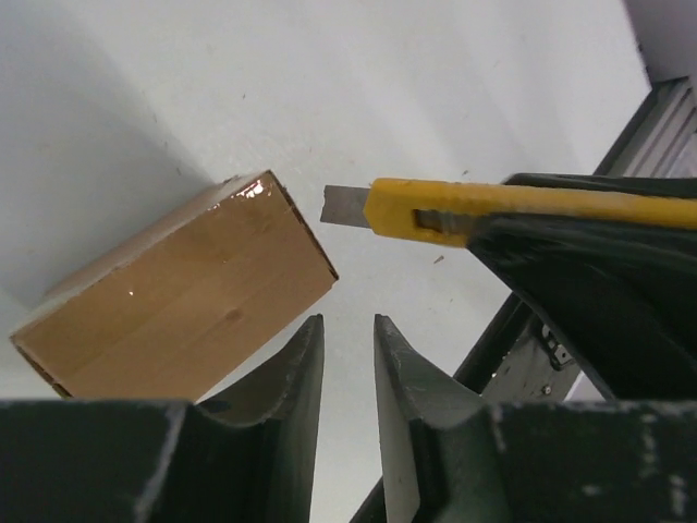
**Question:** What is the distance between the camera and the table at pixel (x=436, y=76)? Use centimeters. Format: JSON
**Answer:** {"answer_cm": 34.0}

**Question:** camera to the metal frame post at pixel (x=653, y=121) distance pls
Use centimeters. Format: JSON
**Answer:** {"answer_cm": 51.9}

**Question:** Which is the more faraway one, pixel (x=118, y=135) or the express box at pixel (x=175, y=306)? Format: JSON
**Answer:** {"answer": "pixel (x=118, y=135)"}

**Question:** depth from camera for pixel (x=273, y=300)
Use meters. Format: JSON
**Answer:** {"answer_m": 0.181}

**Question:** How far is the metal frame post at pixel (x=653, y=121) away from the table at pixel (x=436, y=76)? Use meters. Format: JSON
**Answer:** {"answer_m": 0.353}

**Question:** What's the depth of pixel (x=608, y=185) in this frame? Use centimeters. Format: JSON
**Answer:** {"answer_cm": 10.8}

